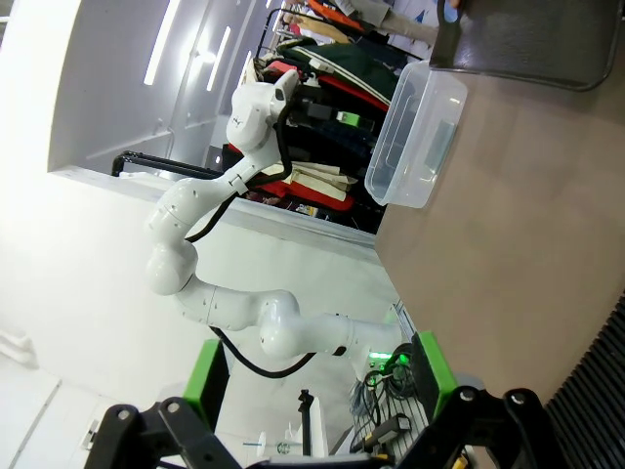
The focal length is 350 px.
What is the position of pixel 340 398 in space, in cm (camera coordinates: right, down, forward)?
(19.4, 112.6, 238.3)

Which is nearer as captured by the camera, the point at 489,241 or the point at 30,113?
the point at 489,241

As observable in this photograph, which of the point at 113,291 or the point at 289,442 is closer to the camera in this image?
the point at 289,442

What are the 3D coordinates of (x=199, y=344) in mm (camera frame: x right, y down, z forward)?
(-767, 685, 2225)

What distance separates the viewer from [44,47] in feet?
4.654

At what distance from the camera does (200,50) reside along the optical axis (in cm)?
389.8

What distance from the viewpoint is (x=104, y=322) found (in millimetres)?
2158

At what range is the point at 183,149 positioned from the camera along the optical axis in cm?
471.5

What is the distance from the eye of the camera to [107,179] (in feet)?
6.359

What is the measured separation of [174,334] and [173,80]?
2852 mm

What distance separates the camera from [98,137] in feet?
7.497

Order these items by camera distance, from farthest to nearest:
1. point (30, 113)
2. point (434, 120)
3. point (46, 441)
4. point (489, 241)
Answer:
point (46, 441) → point (30, 113) → point (434, 120) → point (489, 241)

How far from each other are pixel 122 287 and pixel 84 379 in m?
1.188

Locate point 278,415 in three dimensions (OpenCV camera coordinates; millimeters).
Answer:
(-263, 1309, 2443)

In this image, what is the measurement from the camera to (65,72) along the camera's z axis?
1550 millimetres

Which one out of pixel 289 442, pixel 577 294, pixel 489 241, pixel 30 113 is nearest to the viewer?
pixel 577 294

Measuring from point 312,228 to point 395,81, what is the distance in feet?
3.347

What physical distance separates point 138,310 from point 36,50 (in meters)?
1.836

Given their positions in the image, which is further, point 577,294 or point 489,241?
point 489,241

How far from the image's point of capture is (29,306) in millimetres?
2093

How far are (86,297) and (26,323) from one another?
2.738 ft

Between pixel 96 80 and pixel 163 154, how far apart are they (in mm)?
2106

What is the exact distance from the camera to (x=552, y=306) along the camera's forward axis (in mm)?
338
